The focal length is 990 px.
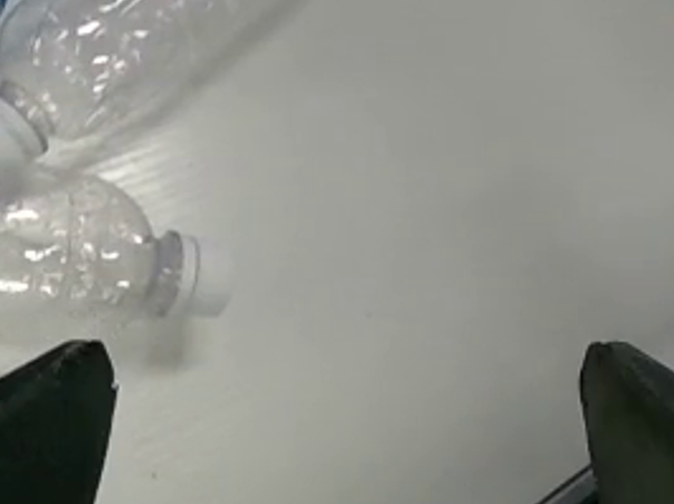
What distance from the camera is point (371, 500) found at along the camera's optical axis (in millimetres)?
420

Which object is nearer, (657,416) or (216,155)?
(657,416)

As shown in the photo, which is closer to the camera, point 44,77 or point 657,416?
point 657,416

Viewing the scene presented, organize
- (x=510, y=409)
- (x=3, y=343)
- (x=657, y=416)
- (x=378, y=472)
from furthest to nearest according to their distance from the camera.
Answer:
(x=510, y=409) → (x=378, y=472) → (x=3, y=343) → (x=657, y=416)

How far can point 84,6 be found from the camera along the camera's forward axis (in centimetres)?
38.7

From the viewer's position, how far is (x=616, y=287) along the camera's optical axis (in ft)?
1.731

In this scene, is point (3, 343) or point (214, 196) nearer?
point (3, 343)

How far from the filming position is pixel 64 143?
1.344 ft

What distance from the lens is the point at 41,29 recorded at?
38.3cm

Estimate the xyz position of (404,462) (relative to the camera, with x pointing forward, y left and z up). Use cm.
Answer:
(43.2, -3.0, -9.2)

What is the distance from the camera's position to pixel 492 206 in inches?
19.96

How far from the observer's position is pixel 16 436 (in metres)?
0.115

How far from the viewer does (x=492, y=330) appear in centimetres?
47.9

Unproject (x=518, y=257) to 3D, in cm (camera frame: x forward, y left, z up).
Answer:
(50.2, -9.3, -0.2)

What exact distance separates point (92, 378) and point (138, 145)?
295 mm

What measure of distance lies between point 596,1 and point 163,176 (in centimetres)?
31.7

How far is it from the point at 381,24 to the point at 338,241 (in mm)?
130

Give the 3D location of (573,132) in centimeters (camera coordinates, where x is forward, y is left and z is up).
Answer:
(55.3, -13.4, 6.7)

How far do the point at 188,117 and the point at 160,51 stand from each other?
0.050 m

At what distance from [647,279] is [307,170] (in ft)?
0.679

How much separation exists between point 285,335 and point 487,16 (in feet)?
0.774

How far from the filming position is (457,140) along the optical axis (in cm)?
51.1

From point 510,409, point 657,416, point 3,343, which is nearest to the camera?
point 657,416
